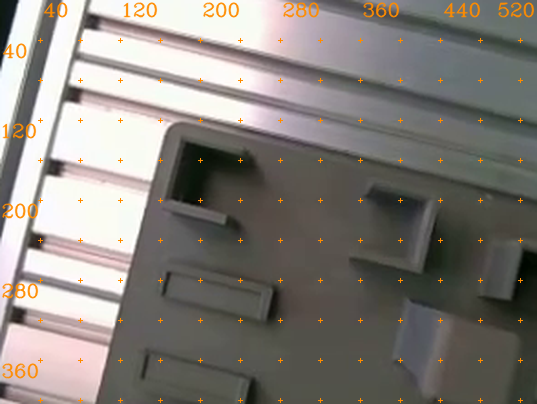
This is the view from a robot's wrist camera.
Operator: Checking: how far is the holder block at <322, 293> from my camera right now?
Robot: 369 millimeters.
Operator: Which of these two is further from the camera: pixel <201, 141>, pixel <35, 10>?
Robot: Pixel <35, 10>.
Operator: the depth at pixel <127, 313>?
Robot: 373 millimeters.
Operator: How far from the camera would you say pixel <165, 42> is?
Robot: 394 millimeters.
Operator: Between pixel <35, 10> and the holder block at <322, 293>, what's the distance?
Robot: 214 millimeters.
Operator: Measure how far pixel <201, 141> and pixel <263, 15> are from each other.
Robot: 91 millimeters.
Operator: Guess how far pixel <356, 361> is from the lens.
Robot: 366 millimeters.
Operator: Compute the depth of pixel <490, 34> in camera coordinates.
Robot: 383 millimeters.
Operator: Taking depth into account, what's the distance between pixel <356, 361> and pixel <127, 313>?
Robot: 120 millimeters.
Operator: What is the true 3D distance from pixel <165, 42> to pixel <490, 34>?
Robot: 173 millimeters.
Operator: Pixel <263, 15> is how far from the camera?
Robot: 392 millimeters.
